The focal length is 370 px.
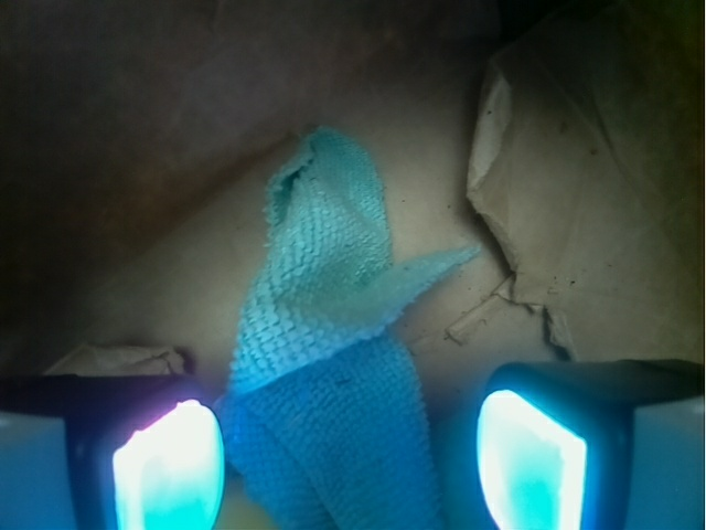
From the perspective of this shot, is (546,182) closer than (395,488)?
No

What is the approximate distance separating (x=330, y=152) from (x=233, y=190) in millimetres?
31

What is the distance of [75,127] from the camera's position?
0.080 m

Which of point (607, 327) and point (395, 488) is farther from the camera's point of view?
point (607, 327)

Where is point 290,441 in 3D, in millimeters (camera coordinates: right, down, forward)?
(-10, 40, 84)

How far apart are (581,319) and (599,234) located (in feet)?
0.093

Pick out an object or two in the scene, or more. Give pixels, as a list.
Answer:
- blue cloth (332, 332)

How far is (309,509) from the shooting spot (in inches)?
3.32

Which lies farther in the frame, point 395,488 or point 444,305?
point 444,305

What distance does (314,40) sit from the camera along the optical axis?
97mm

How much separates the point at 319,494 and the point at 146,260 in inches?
3.18

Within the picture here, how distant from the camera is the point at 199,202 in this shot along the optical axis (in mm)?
107

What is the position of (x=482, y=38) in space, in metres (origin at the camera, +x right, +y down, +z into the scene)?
(0.049, -0.076, 0.115)

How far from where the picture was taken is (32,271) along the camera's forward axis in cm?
9.7

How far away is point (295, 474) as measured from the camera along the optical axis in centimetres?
8.5

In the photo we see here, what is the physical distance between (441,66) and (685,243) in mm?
101

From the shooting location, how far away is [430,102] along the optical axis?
11.6 centimetres

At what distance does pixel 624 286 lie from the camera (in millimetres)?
112
